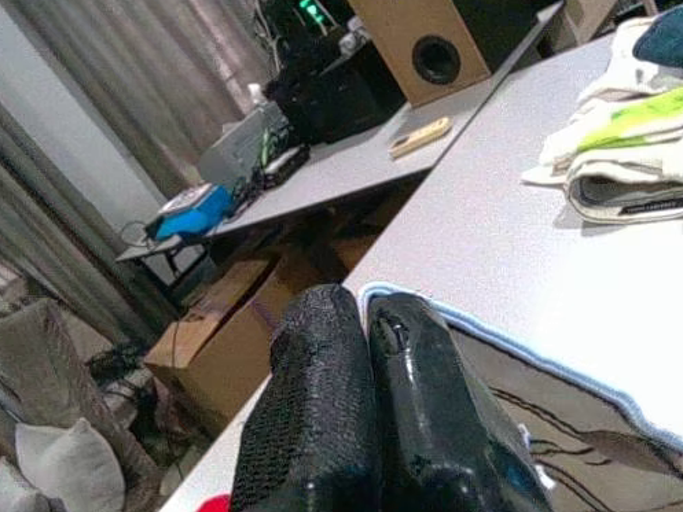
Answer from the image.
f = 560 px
Input: i need the depth for pixel 669,261
Roughly is fine. Write numbers in words.
Output: forty-six centimetres
Input: How far is pixel 669,261 located from pixel 612,143? Roughly is fine. Write numbers in words.
Output: seventeen centimetres
Input: How far does pixel 349,39 lie from the point of view of this shot? Roughly is fine. Write numbers in words.
Output: one hundred thirty-five centimetres
